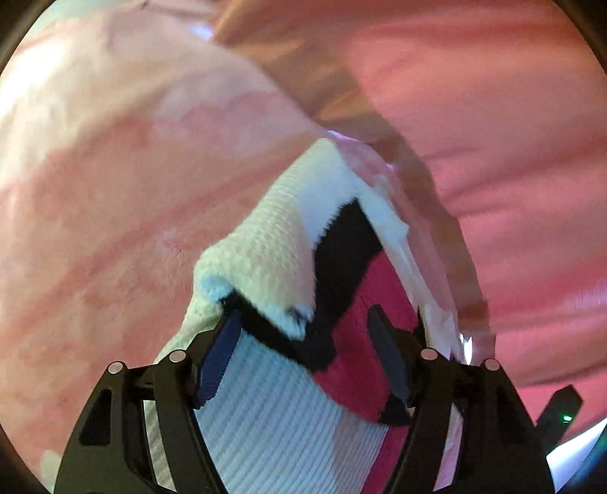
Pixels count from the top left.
the point at x=110, y=187 vs the point at x=386, y=122, which is further away
=> the point at x=386, y=122
How far does the camera sit from the point at x=112, y=239?
=> 10.6 centimetres
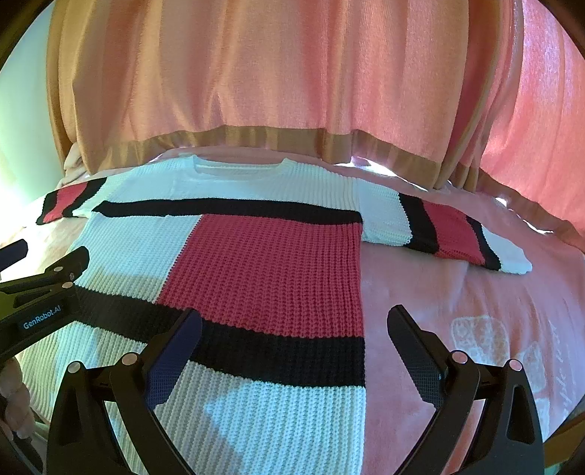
the point at x=292, y=234 vs the point at x=281, y=360, which is further away
=> the point at x=292, y=234
How far does the camera sit from the point at x=178, y=266?
=> 23.3 centimetres
